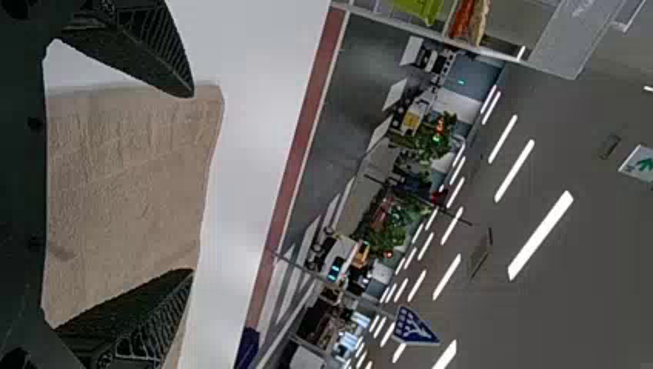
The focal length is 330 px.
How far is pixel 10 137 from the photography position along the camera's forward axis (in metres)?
0.09

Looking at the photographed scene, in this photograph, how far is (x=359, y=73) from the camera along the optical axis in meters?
3.93

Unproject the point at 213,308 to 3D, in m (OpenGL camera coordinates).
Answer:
(-0.211, -0.234, -0.619)

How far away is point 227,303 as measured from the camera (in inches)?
26.68

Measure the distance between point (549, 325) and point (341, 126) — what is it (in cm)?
301.2

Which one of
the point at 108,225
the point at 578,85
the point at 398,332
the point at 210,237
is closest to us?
the point at 108,225

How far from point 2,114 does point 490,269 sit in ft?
18.51

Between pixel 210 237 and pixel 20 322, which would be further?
pixel 210 237

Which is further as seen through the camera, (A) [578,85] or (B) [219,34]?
(A) [578,85]

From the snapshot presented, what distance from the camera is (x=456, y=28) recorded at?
3.955 ft

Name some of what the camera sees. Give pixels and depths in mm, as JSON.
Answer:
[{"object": "towel", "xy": [131, 185], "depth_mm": 304}]

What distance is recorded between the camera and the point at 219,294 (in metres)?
0.62

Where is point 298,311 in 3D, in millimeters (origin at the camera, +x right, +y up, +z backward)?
(-641, -2866, -7420)

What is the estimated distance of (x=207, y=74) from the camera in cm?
33.2

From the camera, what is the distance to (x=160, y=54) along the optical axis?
14.1cm

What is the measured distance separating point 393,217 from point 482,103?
17.153 feet

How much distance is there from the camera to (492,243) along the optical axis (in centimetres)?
538.8

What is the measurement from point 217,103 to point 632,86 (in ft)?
15.26
